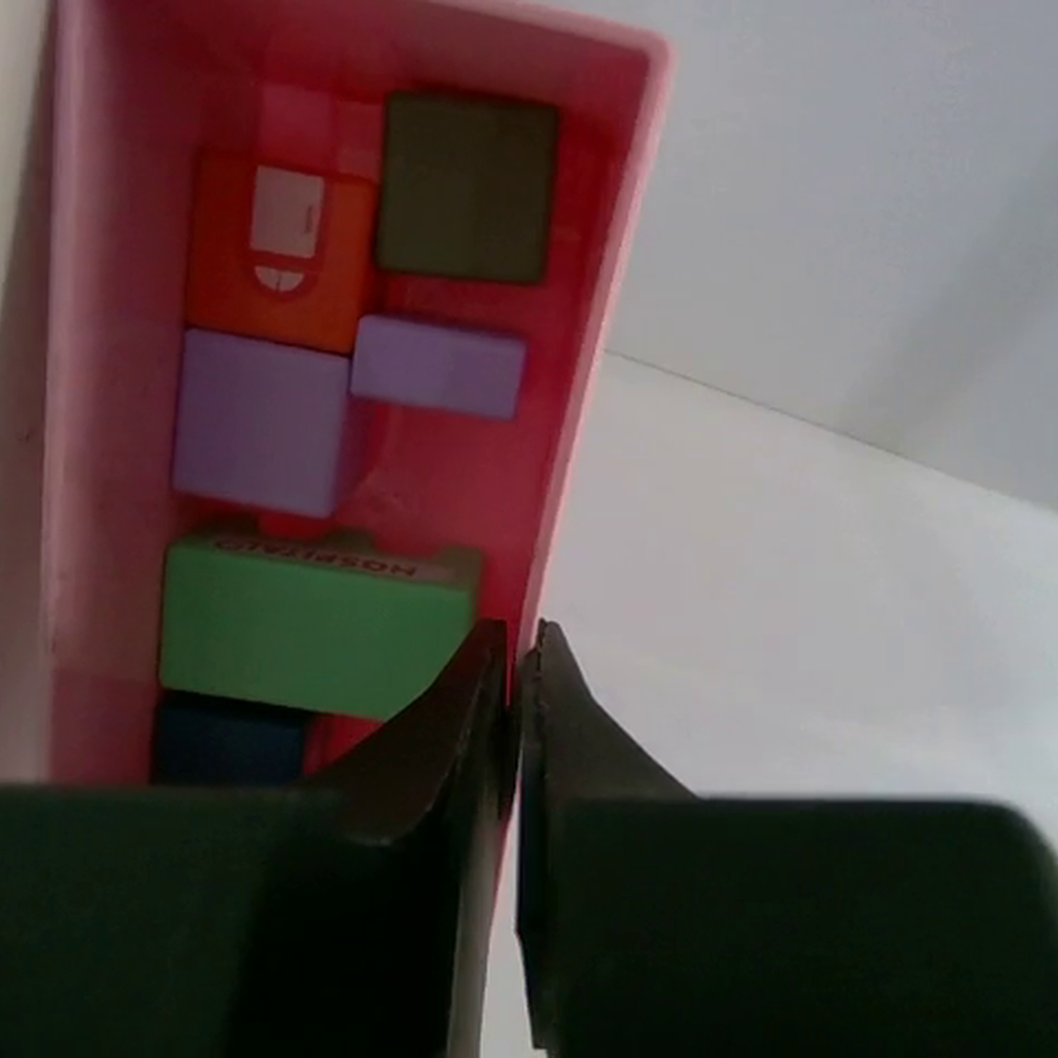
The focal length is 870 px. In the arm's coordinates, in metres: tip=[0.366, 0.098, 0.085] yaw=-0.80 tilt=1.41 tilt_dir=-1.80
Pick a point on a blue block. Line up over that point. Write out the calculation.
Blue block: at (232, 739)
Going straight down, the gripper lands at: (126, 523)
Gap right in the picture ~ -0.040 m (measured in the arm's xy plane; from this camera angle, the point appears right of the landing spot)
Gap up in the picture ~ -0.010 m
Picture right, in the arm's axes = (cos(yaw), sin(yaw)) = (cos(-0.80), sin(-0.80)) = (0.697, -0.717)
Picture up, in the arm's axes = (-sin(yaw), cos(yaw)) = (0.717, 0.697)
Move = gap right * picture right + gap up * picture up = -0.040 * (0.697, -0.717) + (-0.010) * (0.717, 0.697) = (-0.035, 0.022) m
Goal = tip + move = (0.366, 0.098) + (-0.035, 0.022) = (0.331, 0.120) m
Length of the move = sqrt((-0.035)**2 + 0.022**2) = 0.041 m
Already lined up (within 0.02 m)? 0.041 >= 0.02, so no
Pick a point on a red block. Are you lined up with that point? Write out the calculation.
Red block: at (285, 221)
Going straight down, the gripper lands at: (126, 523)
Gap right in the picture ~ 0.055 m
Gap up in the picture ~ -0.017 m (measured in the arm's xy plane; from this camera angle, the point appears above the landing spot)
Picture right, in the arm's axes = (cos(yaw), sin(yaw)) = (cos(-0.80), sin(-0.80)) = (0.697, -0.717)
Picture up, in the arm's axes = (-sin(yaw), cos(yaw)) = (0.717, 0.697)
Move = gap right * picture right + gap up * picture up = 0.055 * (0.697, -0.717) + (-0.017) * (0.717, 0.697) = (0.026, -0.051) m
Goal = tip + move = (0.366, 0.098) + (0.026, -0.051) = (0.392, 0.047) m
Length of the move = sqrt(0.026**2 + (-0.051)**2) = 0.057 m
Lined up (within 0.02 m)? 0.057 >= 0.02, so no
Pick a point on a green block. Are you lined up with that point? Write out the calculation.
Green block: at (316, 622)
Going straight down, the gripper lands at: (126, 523)
Gap right in the picture ~ -0.013 m (measured in the arm's xy plane; from this camera angle, the point appears right of the landing spot)
Gap up in the picture ~ -0.012 m
Picture right, in the arm's axes = (cos(yaw), sin(yaw)) = (cos(-0.80), sin(-0.80)) = (0.697, -0.717)
Picture up, in the arm's axes = (-sin(yaw), cos(yaw)) = (0.717, 0.697)
Move = gap right * picture right + gap up * picture up = -0.013 * (0.697, -0.717) + (-0.012) * (0.717, 0.697) = (-0.018, 0.001) m
Goal = tip + move = (0.366, 0.098) + (-0.018, 0.001) = (0.348, 0.099) m
Length of the move = sqrt((-0.018)**2 + 0.001**2) = 0.018 m
Lined up (within 0.02 m)? 0.018 < 0.02, so yes
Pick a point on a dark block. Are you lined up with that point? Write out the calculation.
Dark block: at (468, 186)
Going straight down, the gripper lands at: (126, 523)
Gap right in the picture ~ 0.070 m
Gap up in the picture ~ -0.016 m (measured in the arm's xy plane; from this camera angle, the point appears above the landing spot)
Picture right, in the arm's axes = (cos(yaw), sin(yaw)) = (cos(-0.80), sin(-0.80)) = (0.697, -0.717)
Picture up, in the arm's axes = (-sin(yaw), cos(yaw)) = (0.717, 0.697)
Move = gap right * picture right + gap up * picture up = 0.070 * (0.697, -0.717) + (-0.016) * (0.717, 0.697) = (0.037, -0.061) m
Goal = tip + move = (0.366, 0.098) + (0.037, -0.061) = (0.403, 0.037) m
Length of the move = sqrt(0.037**2 + (-0.061)**2) = 0.071 m
Lined up (within 0.02 m)? 0.071 >= 0.02, so no
